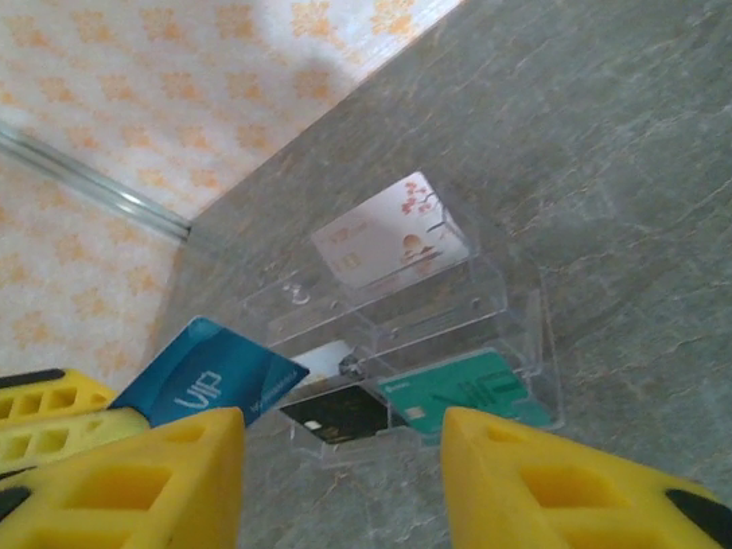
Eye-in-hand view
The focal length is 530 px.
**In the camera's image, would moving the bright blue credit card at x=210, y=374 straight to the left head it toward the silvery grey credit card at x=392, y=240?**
No.

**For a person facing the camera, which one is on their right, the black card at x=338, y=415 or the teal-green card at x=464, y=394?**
The black card.

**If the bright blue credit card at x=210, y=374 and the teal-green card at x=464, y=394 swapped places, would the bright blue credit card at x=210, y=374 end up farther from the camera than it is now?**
Yes.

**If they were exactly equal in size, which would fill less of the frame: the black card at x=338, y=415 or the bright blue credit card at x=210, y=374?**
The black card.

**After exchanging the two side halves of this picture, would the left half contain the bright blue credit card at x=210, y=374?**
No.

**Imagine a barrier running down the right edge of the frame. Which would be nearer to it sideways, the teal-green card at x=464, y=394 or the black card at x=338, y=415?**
The teal-green card.

